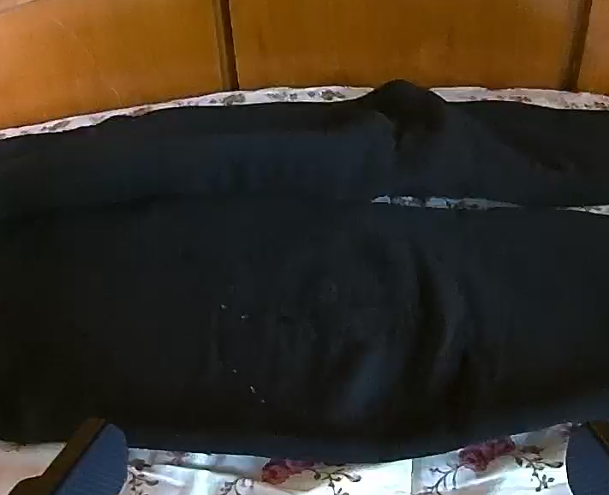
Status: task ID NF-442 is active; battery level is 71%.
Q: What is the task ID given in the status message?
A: NF-442
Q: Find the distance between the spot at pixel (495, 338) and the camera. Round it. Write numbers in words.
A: twenty-eight centimetres
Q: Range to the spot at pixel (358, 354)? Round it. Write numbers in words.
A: twenty-eight centimetres
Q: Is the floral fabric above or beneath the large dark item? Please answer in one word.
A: Beneath
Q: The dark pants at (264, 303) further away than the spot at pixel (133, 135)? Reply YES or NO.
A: NO
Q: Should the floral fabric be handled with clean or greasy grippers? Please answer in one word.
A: Clean
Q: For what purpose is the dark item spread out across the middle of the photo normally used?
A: Being worn as clothing
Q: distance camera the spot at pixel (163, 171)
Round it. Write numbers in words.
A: thirty-seven centimetres
